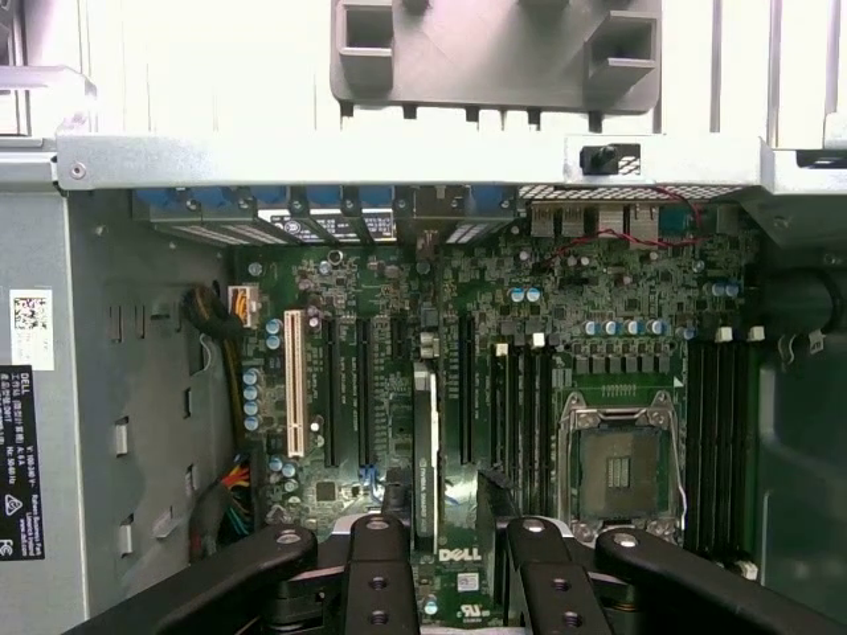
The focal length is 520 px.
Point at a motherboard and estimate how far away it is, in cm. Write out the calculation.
Position in the image: (516, 357)
Edges: (251, 446), (689, 396)
Apparent size = √((689 − 251)² + (446 − 396)²) = 441 px
Real size ≈ 27.0 cm
Depth = focal length × real size ÷ apparent size = 520 × 27.0 ÷ 441 = 31.8 cm
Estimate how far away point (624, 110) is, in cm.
33.2
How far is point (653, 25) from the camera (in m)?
0.286
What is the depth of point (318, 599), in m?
0.094
